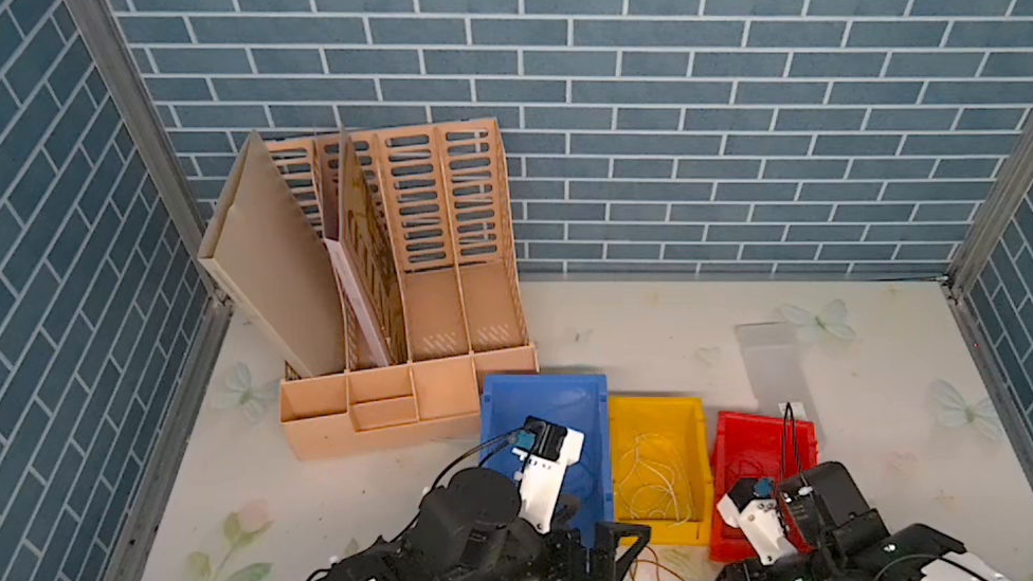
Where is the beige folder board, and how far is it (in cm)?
(261, 236), 99.0 cm
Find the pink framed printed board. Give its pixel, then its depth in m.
(358, 254), 0.906 m
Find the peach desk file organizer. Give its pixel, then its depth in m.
(436, 200), 1.119 m
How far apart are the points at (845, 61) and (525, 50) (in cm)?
40.6
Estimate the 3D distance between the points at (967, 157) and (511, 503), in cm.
89.8
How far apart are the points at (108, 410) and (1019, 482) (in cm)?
117.1
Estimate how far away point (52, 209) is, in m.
0.87
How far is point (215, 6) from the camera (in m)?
0.93
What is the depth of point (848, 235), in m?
1.22
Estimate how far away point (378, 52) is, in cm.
97.6
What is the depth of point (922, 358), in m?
1.15
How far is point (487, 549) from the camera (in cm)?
57.5
